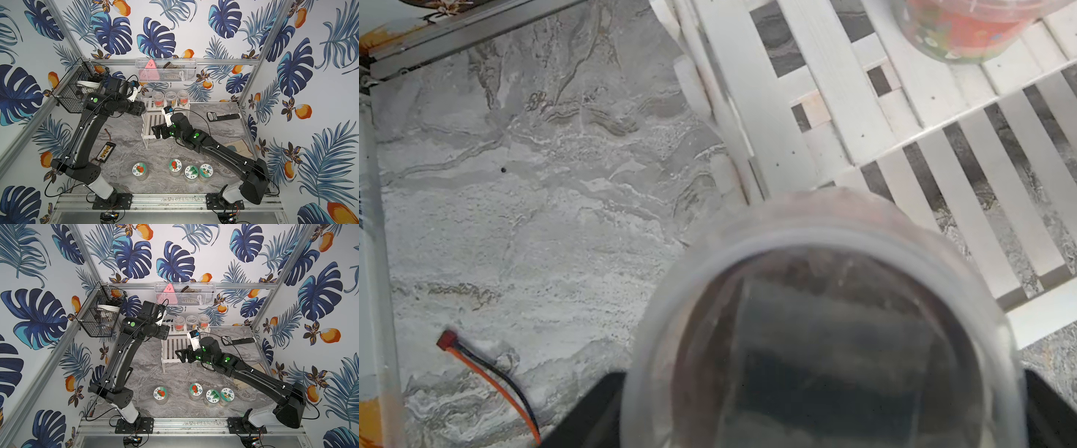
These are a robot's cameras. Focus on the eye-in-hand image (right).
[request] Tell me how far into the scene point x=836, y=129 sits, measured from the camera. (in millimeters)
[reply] About 182 mm
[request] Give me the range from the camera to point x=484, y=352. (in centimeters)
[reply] About 52.3 cm
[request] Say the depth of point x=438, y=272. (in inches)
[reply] About 21.4 in
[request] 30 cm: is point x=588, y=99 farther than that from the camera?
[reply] Yep
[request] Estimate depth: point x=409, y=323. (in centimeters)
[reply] About 54.5 cm
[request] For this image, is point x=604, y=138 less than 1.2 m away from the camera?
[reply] Yep
